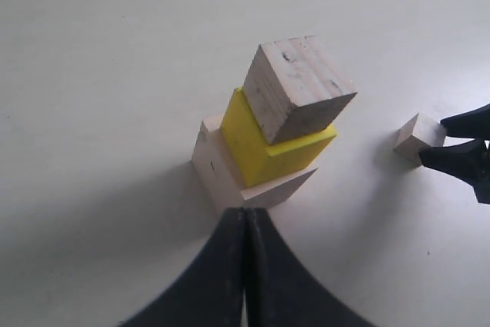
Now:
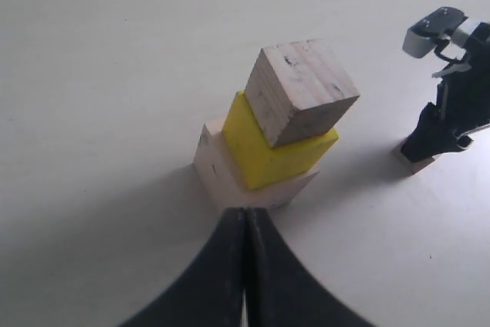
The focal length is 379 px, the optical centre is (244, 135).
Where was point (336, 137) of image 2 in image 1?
[334, 134]
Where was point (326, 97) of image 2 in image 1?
[323, 94]
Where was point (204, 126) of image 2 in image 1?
[202, 123]
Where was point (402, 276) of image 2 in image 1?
[400, 272]
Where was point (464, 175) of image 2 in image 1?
hidden
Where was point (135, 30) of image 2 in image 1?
[132, 27]
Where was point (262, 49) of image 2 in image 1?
[260, 46]
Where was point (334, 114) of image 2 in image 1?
[332, 111]
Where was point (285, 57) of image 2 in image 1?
[283, 53]
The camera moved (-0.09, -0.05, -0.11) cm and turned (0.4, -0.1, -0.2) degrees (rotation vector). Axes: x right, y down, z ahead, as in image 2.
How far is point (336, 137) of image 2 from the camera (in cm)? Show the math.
In image 1: (334, 134)
Lens distortion: small
Without the rotation = (334, 134) rotated by (-0.4, 0.1, 0.2) degrees = (335, 137)
Parallax in x = 335 - 336 = -1 px, too small to triangulate
Depth ≈ 28.2 cm
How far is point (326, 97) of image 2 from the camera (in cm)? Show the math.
In image 1: (323, 94)
Lens distortion: small
Without the rotation = (323, 94) rotated by (-0.4, 0.1, 0.2) degrees = (324, 97)
Parallax in x = 324 - 326 = -2 px, too small to triangulate
Depth ≈ 23.3 cm
